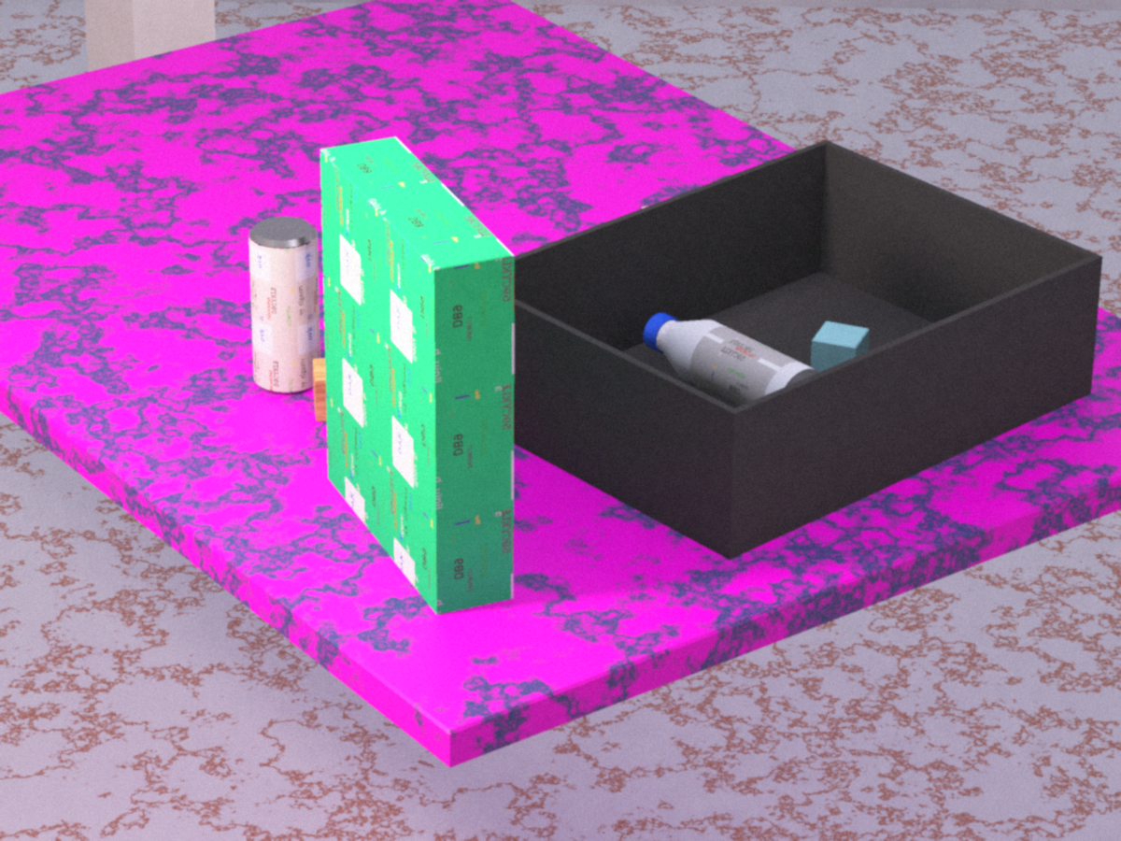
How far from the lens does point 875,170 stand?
3021 millimetres

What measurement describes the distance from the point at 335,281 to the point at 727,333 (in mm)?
358

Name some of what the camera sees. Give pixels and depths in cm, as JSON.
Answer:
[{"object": "can", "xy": [284, 304], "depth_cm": 286.8}, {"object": "bottle", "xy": [722, 359], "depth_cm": 286.8}]

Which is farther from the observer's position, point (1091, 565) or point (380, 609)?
point (1091, 565)

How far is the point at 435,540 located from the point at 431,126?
34.41 inches

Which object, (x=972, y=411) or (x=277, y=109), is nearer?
(x=972, y=411)

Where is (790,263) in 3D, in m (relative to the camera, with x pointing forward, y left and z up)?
(3.081, -0.192, 0.131)

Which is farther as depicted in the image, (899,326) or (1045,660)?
(1045,660)

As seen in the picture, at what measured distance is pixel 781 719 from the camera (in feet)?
12.643

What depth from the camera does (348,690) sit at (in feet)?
12.789

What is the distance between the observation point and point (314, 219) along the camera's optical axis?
3.202 metres

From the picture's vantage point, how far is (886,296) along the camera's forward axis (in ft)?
10.034

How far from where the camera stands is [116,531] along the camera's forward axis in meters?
4.194

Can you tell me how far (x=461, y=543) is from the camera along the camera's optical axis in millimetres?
2593

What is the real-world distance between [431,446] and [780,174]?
588mm

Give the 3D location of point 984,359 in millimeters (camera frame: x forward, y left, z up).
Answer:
(2810, -322, 47)

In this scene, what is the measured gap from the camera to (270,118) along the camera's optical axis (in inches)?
133.76

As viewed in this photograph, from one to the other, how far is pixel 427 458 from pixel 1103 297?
7.647 ft
